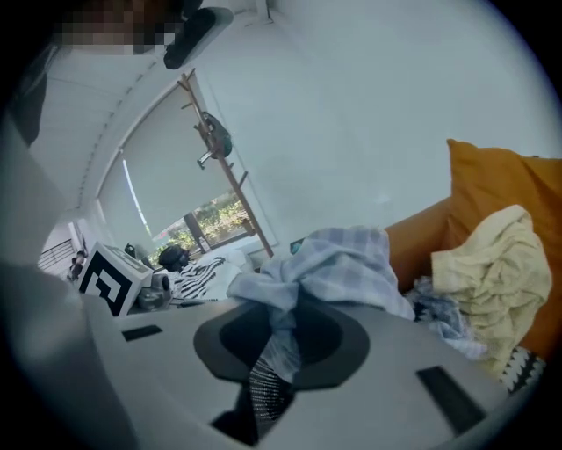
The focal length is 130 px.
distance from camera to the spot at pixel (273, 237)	45 inches
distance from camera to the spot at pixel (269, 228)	44 inches
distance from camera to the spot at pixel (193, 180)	45 inches
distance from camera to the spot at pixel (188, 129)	39 inches
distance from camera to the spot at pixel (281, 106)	32 inches
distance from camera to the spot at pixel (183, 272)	41 inches
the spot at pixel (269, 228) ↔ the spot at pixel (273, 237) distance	4 inches
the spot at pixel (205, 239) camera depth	58 inches
